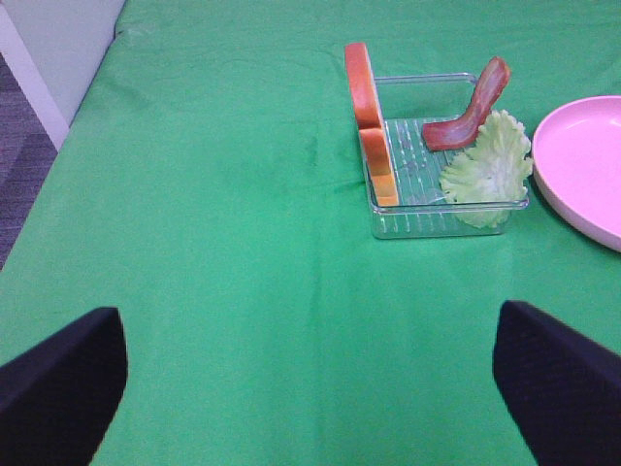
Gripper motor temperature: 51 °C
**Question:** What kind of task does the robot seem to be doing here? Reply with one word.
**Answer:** Sorting

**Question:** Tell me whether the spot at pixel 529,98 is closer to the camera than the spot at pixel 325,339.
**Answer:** No.

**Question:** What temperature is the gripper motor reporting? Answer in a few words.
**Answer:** 51 °C

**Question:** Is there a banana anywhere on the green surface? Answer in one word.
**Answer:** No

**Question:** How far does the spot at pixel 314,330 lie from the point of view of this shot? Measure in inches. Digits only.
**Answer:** 15.1

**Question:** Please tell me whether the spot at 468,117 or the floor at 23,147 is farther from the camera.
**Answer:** floor

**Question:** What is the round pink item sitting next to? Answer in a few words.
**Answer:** The clear rack holding food items

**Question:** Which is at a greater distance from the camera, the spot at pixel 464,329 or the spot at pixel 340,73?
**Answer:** spot at pixel 340,73

